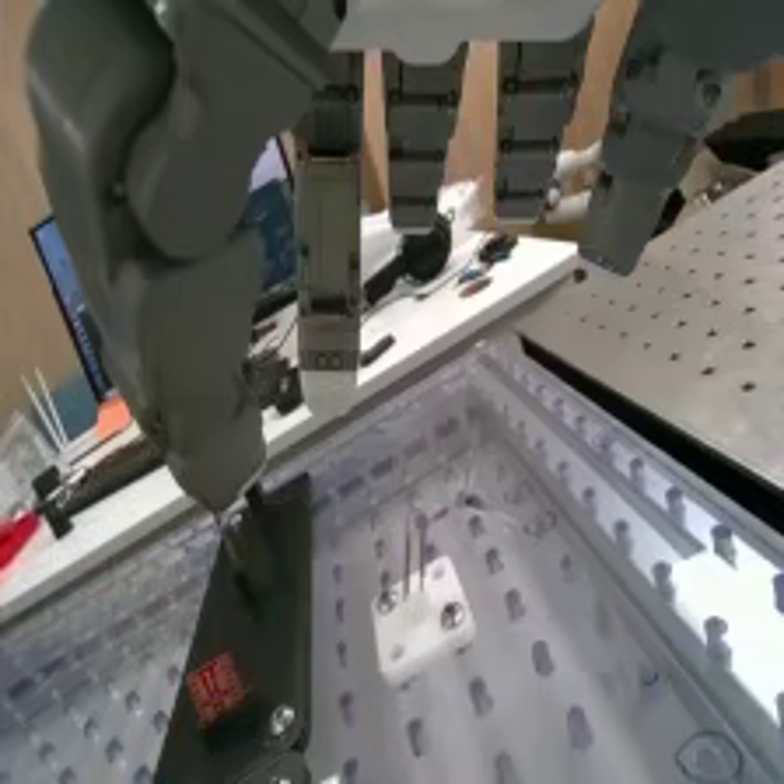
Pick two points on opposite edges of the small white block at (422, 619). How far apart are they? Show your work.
True size ≈ 3.8 cm
Endpoints: (379, 646), (462, 595)
Size in the image = √((462 - 379)² + (646 - 595)²) = 97 px
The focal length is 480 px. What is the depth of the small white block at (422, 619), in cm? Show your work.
Distance = focal length · true size / size in the image = 480 · 3.8 / 97 = 18.8 cm
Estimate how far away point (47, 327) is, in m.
2.570
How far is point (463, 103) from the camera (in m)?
2.460
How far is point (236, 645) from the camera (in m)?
0.240
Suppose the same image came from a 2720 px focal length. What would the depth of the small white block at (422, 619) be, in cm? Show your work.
Distance = focal length · true size / size in the image = 2720 · 3.8 / 97 = 106.6 cm
